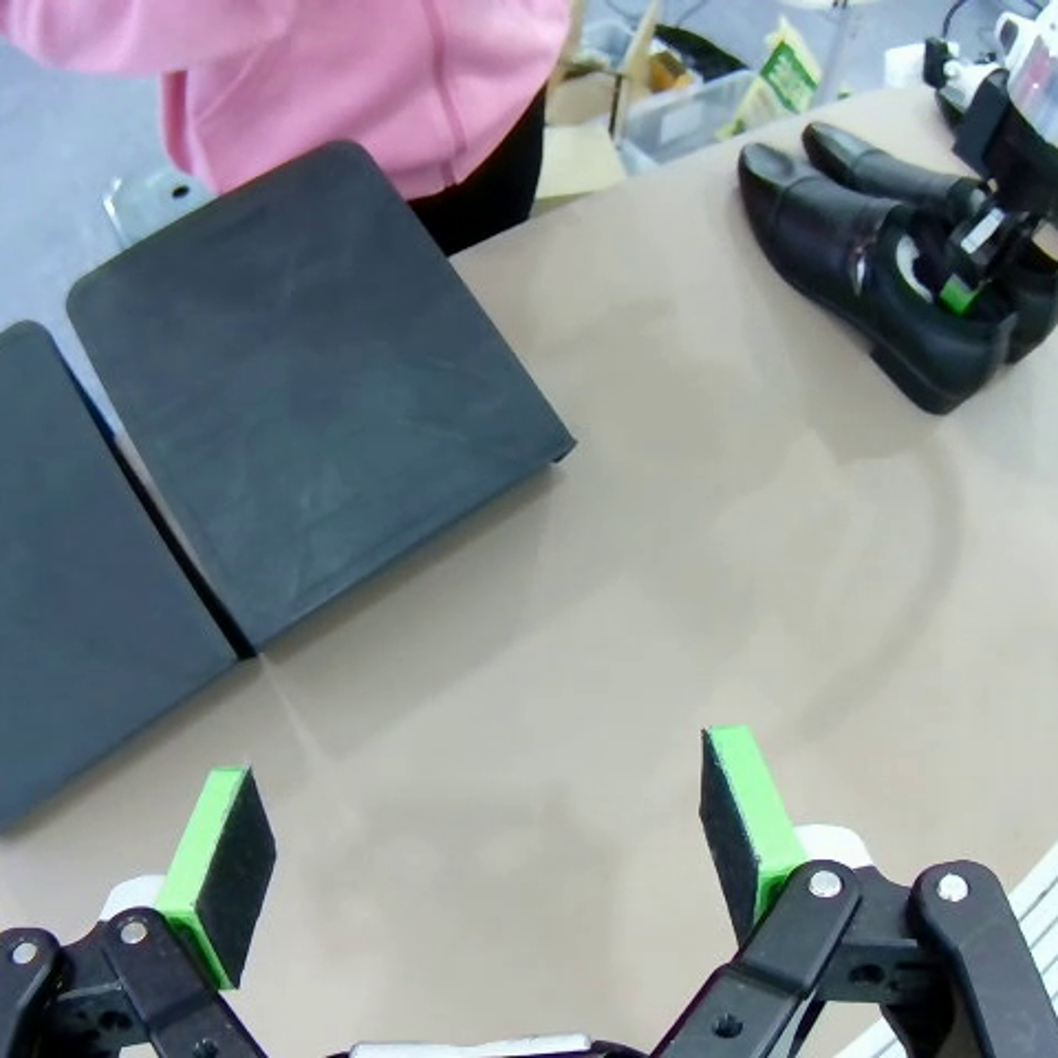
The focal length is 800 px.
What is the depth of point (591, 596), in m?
0.483
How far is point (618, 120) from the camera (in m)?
1.562
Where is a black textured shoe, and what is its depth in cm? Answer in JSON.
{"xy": [860, 254], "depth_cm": 49.4}
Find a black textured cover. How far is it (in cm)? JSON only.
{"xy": [322, 402], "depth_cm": 44.3}
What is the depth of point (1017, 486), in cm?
49.9
